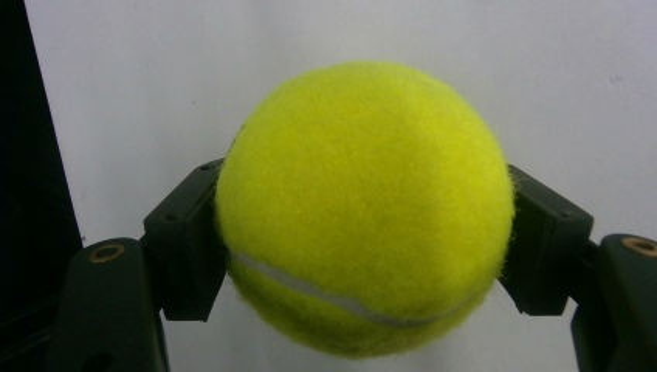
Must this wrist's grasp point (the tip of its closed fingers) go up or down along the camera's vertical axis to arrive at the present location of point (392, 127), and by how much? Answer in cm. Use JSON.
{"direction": "up", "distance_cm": 1.8}

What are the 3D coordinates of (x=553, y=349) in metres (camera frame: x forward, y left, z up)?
(0.140, -0.095, -0.069)

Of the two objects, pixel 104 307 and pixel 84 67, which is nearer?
pixel 104 307

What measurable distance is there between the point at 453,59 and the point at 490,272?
4.30 inches

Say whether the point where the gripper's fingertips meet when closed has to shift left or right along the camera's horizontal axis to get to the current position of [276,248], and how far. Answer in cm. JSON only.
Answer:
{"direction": "left", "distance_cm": 1.9}

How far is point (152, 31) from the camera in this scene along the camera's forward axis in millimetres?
158

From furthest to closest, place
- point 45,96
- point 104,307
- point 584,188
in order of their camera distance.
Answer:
point 45,96
point 584,188
point 104,307

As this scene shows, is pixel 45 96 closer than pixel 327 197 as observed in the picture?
No

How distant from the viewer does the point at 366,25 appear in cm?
15.1

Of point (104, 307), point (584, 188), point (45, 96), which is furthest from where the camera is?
point (45, 96)

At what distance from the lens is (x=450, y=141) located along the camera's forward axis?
6.8 centimetres

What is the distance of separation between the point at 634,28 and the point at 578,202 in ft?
0.26

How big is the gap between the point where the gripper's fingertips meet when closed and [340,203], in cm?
4.8

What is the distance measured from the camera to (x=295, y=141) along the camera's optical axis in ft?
0.23

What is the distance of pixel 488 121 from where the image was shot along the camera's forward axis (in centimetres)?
14.6

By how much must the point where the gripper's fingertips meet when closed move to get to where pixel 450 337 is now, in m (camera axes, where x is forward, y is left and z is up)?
(0.031, -0.043, -0.058)

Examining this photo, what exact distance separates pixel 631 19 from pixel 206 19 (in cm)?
18.6

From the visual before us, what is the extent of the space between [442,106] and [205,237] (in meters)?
0.06

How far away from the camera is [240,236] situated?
7.0cm

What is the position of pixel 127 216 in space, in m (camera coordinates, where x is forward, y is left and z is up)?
(0.156, 0.093, -0.014)

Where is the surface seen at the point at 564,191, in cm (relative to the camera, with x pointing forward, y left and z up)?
(14.3, -10.1, -0.2)

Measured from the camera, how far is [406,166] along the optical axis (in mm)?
65

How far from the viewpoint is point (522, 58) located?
146 millimetres

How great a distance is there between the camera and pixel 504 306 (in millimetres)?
142

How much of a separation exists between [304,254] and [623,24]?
17.4 centimetres

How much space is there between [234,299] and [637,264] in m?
0.14

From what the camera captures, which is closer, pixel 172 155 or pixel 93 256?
pixel 93 256
